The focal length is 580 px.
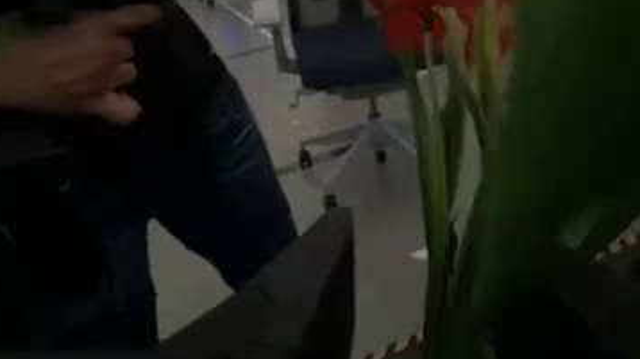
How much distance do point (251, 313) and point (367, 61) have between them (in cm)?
181.8

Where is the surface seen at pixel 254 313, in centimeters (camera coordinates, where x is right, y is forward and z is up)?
(-0.7, 6.7, -1.5)

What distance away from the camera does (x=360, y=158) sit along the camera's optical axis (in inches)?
86.34

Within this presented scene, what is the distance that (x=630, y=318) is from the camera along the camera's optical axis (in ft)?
0.21

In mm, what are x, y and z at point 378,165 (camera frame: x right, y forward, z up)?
(217, 2116, 54)

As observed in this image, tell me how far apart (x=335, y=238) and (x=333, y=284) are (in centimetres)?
1.1

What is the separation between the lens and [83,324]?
1.681ft

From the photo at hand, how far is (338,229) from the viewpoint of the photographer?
0.09m

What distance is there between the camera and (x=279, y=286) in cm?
7.4

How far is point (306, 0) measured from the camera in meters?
2.07

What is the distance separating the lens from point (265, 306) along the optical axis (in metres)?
0.07

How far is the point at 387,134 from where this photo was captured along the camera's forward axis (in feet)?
7.06

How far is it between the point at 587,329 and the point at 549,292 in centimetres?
1.1

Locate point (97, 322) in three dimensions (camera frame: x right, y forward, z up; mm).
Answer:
(-188, 519, -120)

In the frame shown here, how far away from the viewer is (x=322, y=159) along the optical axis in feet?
7.33
